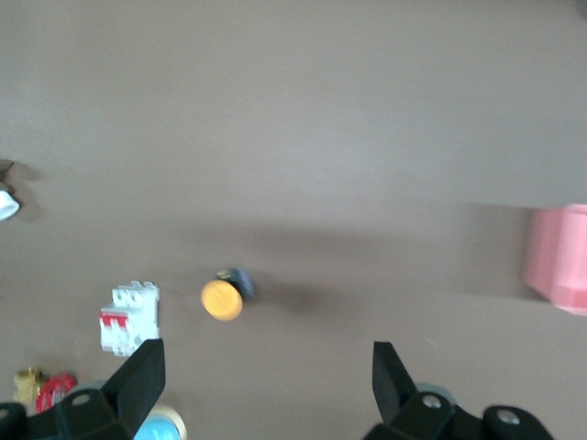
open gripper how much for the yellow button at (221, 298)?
It measures about 4.5 centimeters.

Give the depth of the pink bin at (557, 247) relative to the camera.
It's roughly 37.9 centimeters from the lens.

